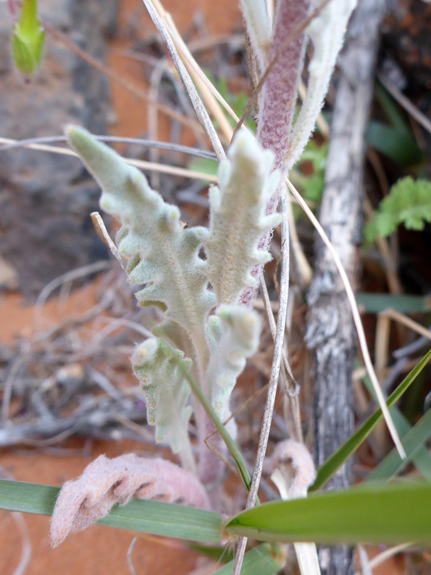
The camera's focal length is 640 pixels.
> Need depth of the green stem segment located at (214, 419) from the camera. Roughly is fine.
89 millimeters
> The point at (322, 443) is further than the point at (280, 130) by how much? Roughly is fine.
33 millimeters
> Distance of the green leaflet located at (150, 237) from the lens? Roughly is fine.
88 millimeters
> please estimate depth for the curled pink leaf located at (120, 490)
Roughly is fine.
98 millimeters
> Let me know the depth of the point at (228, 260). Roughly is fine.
89 millimeters
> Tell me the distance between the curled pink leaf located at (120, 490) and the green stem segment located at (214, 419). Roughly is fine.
21 millimeters
